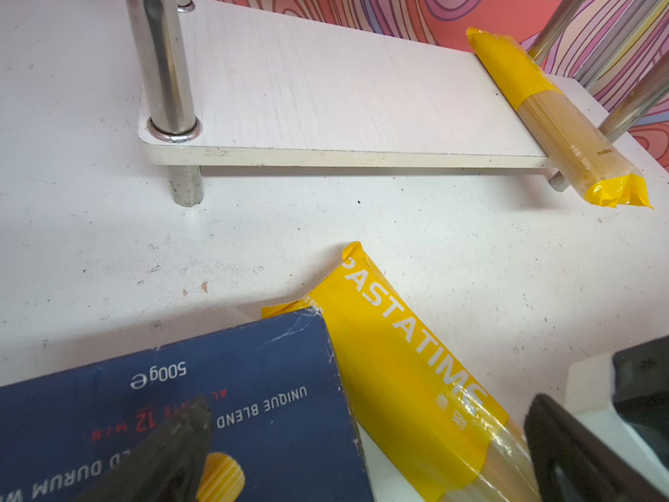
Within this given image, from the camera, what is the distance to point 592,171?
0.276 m

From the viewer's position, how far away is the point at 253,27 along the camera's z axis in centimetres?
30.9

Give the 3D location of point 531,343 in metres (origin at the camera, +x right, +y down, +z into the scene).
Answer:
(0.175, 0.076, 0.266)

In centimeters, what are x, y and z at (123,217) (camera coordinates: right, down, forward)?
(-15.3, -2.4, 25.0)

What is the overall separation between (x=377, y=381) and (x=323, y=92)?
0.226 metres

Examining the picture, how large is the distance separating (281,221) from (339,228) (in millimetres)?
52

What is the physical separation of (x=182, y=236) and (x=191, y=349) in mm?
132

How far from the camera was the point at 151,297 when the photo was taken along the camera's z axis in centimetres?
22.5

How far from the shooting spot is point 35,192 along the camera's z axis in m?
0.246

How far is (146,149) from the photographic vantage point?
0.210 metres

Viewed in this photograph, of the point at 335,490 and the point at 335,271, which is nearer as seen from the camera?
the point at 335,490

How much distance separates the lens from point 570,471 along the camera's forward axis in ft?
0.222

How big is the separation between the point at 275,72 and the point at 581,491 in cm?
30.6

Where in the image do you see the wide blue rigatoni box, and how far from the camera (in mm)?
(254, 400), 138 mm

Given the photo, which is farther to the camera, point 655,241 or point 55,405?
point 655,241

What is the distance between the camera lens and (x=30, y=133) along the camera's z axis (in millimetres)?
270

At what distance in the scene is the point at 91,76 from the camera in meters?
0.317

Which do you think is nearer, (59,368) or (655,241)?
(59,368)
